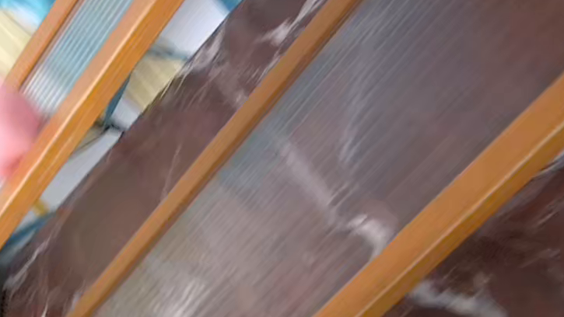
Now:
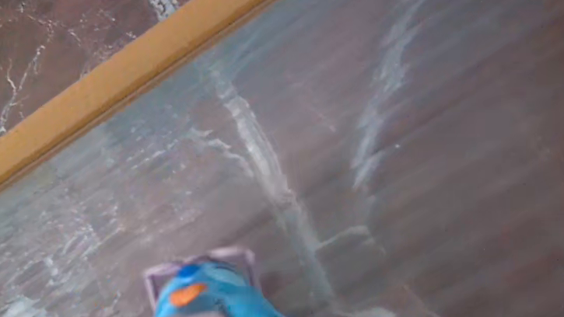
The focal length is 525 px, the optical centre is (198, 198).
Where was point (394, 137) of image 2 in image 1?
[361, 133]
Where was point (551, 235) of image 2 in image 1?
[431, 154]
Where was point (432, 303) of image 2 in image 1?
[382, 205]
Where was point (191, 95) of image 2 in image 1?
[261, 146]
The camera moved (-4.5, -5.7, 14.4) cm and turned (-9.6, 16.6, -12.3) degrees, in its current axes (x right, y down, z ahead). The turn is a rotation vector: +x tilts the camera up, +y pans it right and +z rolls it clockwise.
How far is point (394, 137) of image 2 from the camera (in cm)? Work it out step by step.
In image 1: (361, 133)
Lens distortion: small
Without the rotation = (361, 133) rotated by (9.6, -16.6, 12.3) degrees = (226, 67)
Shift in x = 226 - 394 = -168 px
Pixels from centre = 226 - 198 = 28 px
Depth = (focal length * move right - pixels from centre * move ahead) / shift = (525 * (-4.5) - 28 * 14.4) / (-168) = (-2362.5 - 403.2) / (-168) = -2765.7 / (-168) = 16.5 cm
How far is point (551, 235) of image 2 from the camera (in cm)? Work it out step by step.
In image 1: (431, 154)
Lens distortion: small
Without the rotation = (431, 154) rotated by (9.6, -16.6, 12.3) degrees = (282, 103)
Shift in x = 282 - 551 = -269 px
Pixels from centre = 282 - 198 = 84 px
Depth = (focal length * move right - pixels from centre * move ahead) / shift = (525 * (-4.5) - 84 * 14.4) / (-269) = (-2362.5 - 1209.6) / (-269) = -3572.1 / (-269) = 13.3 cm
